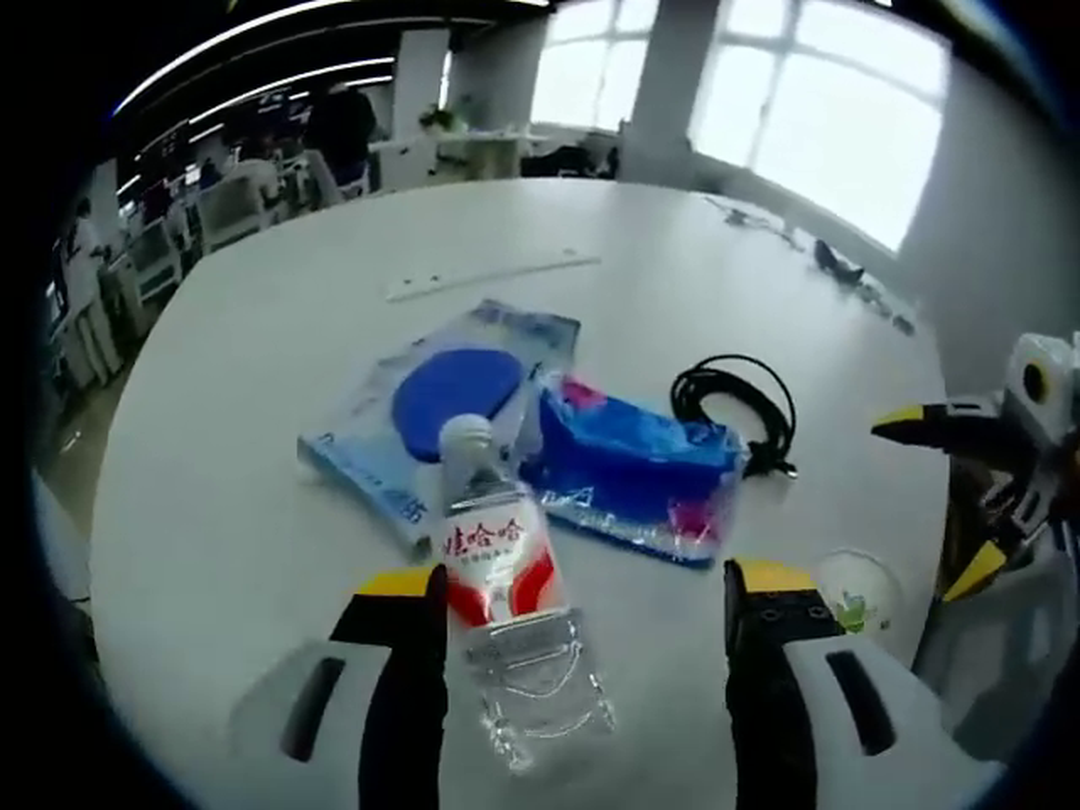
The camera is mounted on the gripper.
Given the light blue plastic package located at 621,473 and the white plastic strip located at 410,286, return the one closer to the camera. The light blue plastic package
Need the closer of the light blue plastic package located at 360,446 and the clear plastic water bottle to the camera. The clear plastic water bottle
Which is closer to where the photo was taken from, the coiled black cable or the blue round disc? The blue round disc
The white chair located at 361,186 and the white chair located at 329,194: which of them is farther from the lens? The white chair located at 361,186
